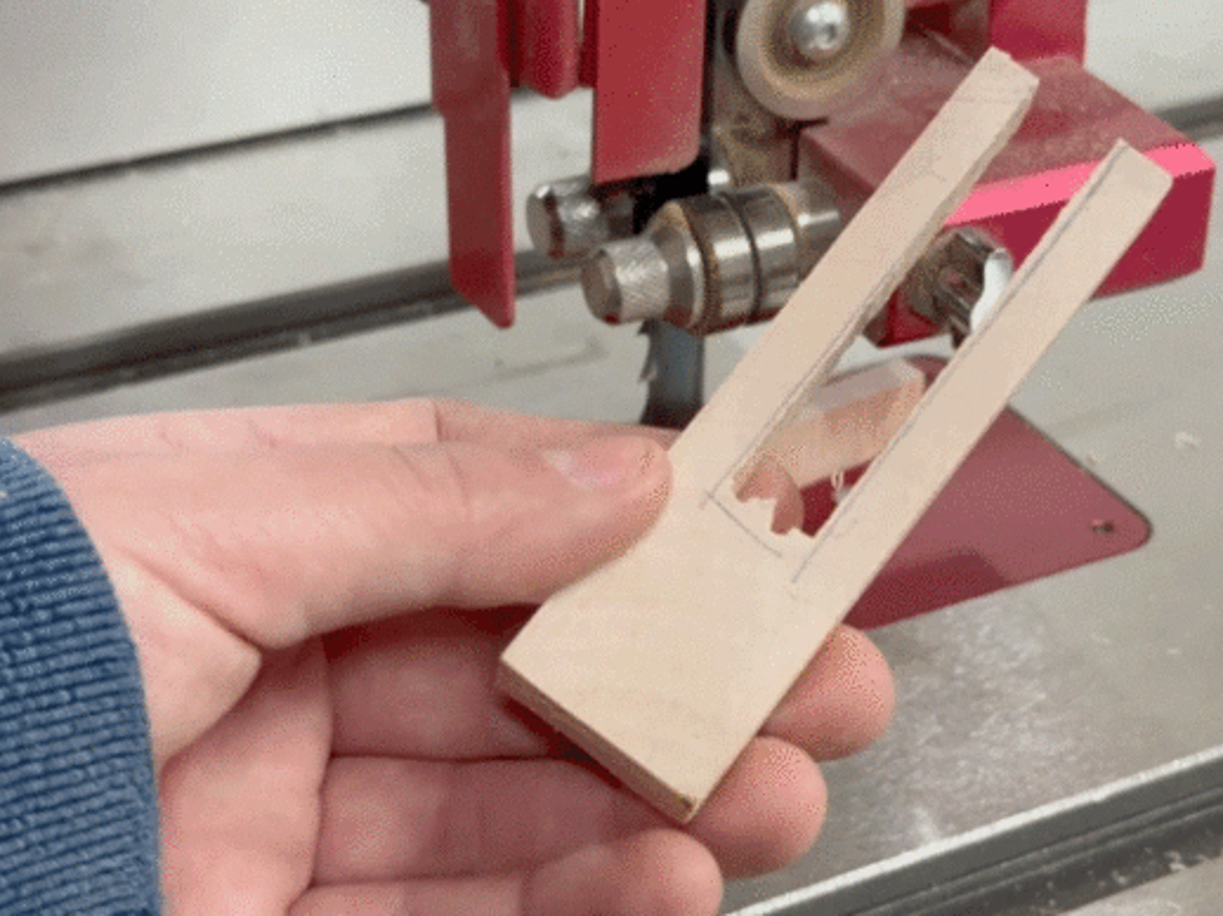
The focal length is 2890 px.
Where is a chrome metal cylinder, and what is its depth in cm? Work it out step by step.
Position in the image: (714, 258)
Opposite edges: (586, 298), (839, 218)
Size in the image = √((839 - 586)² + (298 - 218)²) = 265 px
Real size ≈ 4.9 cm
Depth = focal length × real size / size in the image = 2890 × 4.9 / 265 = 53.4 cm
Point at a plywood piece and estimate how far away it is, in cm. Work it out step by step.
Position in the image: (723, 555)
Opposite edges: (596, 754), (1120, 152)
Size in the image = √((1120 - 596)² + (754 - 152)²) = 798 px
Real size ≈ 13.5 cm
Depth = focal length × real size / size in the image = 2890 × 13.5 / 798 = 48.9 cm
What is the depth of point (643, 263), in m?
0.528
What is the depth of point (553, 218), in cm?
54.4
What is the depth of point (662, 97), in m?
0.522
